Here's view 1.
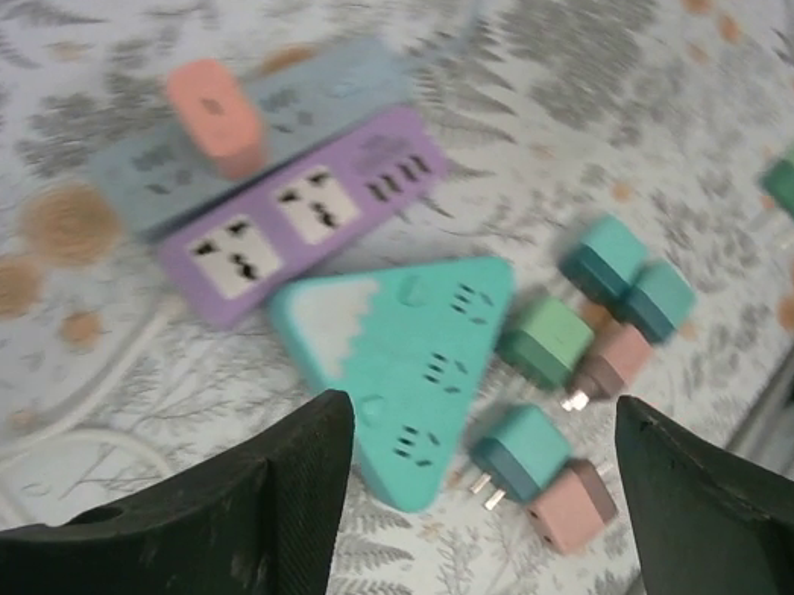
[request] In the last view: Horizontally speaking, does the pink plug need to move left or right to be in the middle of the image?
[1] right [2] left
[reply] 2
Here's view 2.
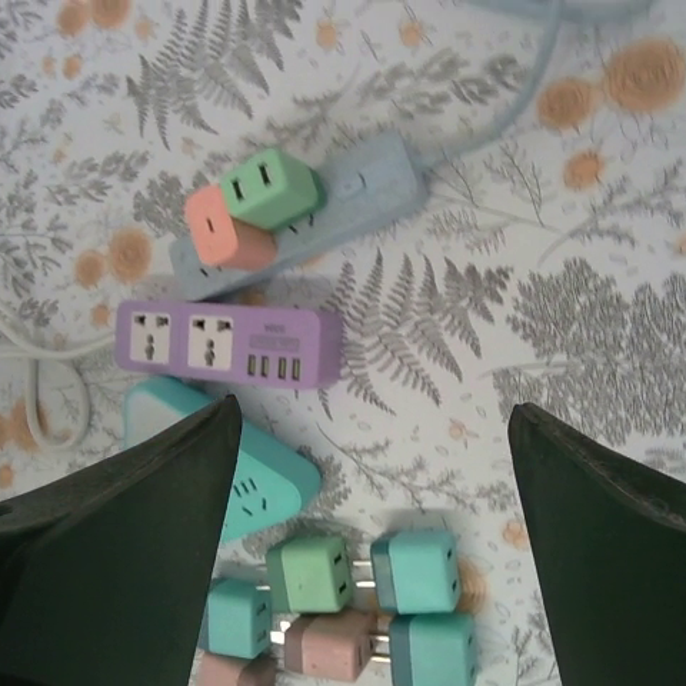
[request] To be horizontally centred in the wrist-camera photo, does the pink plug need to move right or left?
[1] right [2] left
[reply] 1
